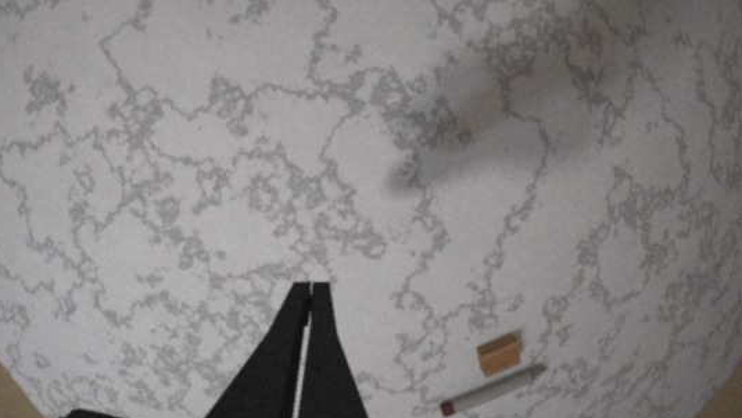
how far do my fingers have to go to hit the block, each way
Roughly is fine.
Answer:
Right by 7 in, down by 5 in, forward by 4 in
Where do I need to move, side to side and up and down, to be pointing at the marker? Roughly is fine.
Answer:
Right by 7 in, down by 7 in
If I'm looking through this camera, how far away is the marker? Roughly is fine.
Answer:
12 in
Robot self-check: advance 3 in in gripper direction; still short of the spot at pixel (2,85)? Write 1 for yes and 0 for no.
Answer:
1
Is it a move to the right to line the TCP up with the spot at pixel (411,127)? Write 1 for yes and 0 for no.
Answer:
1
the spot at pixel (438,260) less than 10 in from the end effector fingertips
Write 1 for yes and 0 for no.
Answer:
1
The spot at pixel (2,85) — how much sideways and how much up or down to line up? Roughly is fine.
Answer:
Left by 13 in, up by 6 in
